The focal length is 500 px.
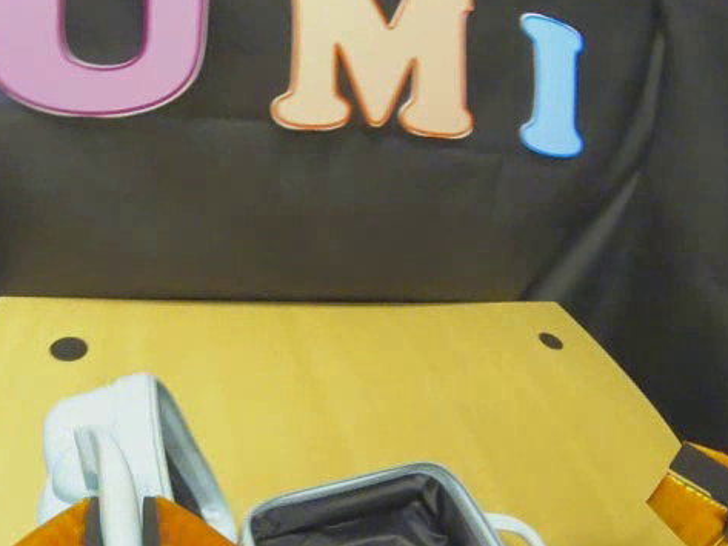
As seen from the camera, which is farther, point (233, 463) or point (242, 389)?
point (242, 389)

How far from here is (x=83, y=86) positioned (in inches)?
19.09

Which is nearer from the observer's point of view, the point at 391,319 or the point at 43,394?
the point at 43,394

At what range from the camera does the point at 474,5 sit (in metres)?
0.69

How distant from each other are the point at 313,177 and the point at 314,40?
8.64 inches

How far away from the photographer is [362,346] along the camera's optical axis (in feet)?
2.45

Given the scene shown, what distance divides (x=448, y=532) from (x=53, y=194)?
656 mm

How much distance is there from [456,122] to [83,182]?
1.885 ft

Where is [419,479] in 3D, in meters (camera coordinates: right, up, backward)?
(0.073, -0.221, -0.455)

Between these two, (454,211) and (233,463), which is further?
(454,211)

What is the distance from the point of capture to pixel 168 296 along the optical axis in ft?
2.29

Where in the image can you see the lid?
(114, 451)

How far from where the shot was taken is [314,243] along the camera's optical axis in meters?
0.75

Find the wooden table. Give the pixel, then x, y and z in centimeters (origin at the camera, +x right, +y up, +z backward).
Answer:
(364, 389), at (0.7, -17.5, -65.7)

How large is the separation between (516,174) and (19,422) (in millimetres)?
885

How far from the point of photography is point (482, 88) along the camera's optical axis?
2.482 feet

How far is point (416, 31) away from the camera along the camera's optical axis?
66.2 centimetres

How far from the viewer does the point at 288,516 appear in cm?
38.6

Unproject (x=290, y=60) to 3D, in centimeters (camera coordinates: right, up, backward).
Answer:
(-7.0, 31.4, -59.6)
